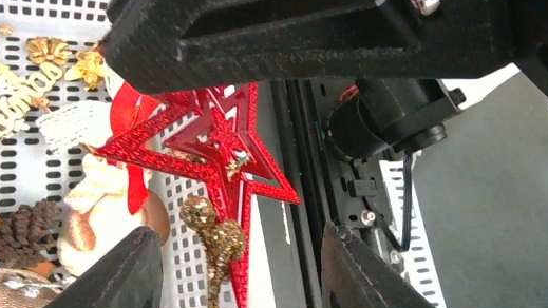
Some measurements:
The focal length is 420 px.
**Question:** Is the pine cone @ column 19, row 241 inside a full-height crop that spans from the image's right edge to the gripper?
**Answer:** No.

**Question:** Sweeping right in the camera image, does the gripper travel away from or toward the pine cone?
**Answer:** Away from.

